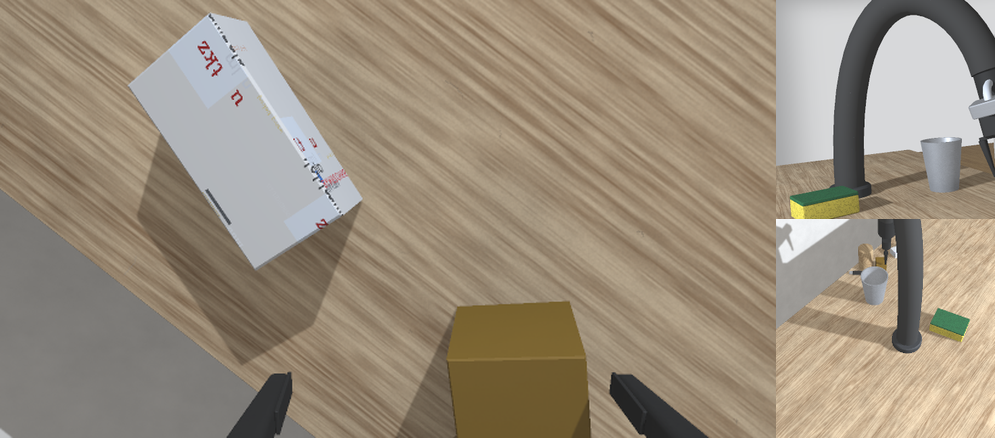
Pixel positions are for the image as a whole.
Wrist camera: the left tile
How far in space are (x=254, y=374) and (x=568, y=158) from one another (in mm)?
139

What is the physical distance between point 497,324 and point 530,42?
8.4cm

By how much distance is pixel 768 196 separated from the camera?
0.145m

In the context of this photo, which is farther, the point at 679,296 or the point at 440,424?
the point at 440,424

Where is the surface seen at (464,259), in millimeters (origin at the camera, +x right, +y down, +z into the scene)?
(25, 13, 169)

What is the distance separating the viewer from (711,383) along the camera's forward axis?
162 mm

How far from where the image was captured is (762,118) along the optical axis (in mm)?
141

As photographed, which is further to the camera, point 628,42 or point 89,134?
point 89,134

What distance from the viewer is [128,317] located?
0.657 metres

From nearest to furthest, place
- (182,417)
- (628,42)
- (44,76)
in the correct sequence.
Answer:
(628,42), (44,76), (182,417)

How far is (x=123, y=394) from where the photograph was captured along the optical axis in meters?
0.568

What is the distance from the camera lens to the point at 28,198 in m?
0.201

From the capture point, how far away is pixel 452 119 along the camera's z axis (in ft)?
0.520

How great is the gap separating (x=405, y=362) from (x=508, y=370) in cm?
5.5

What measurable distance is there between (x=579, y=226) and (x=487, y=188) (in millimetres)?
30

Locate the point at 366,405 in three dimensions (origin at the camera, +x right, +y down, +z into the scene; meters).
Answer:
(-0.008, 0.070, 0.191)

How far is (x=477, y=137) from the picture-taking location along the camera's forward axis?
6.23 inches
